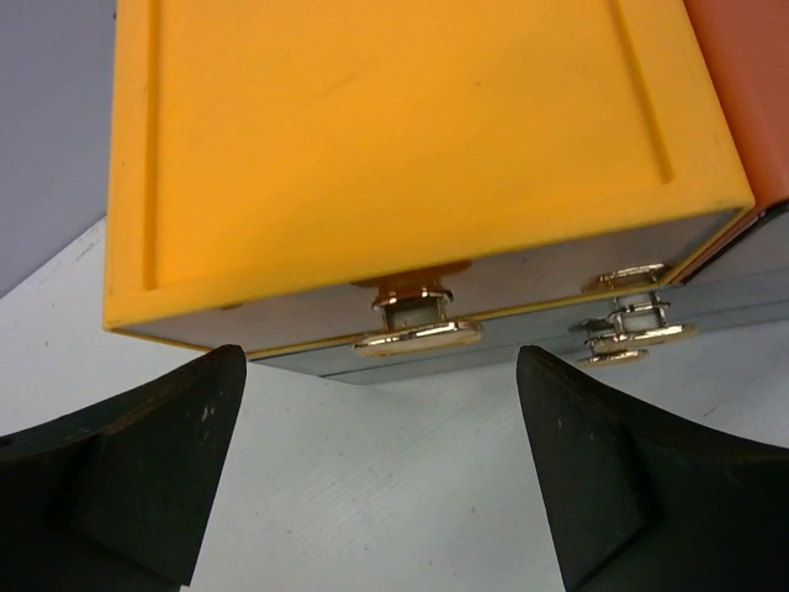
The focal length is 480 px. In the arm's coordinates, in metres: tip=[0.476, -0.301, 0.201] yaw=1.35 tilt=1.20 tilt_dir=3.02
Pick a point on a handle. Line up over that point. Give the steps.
Handle: at (417, 329)
Spot straight below the gripper: (378, 355)
Gap right in the image ≈ 0.014 m
Gap up in the image ≈ 0.005 m
Image right, in the arm's axes = (cos(yaw), sin(yaw)) = (cos(1.35), sin(1.35)) = (0.219, 0.976)
Image up, in the arm's axes = (-sin(yaw), cos(yaw)) = (-0.976, 0.219)
Move = gap right × image right + gap up × image up = 0.014 × (0.219, 0.976) + 0.005 × (-0.976, 0.219) = (-0.002, 0.015) m
New position = tip + move = (0.476, -0.301) + (-0.002, 0.015) = (0.474, -0.286) m
Length of the move = √((-0.002)² + 0.015²) = 0.015 m
Lined up to begin with (within 0.02 m)? 0.015 < 0.02, so yes
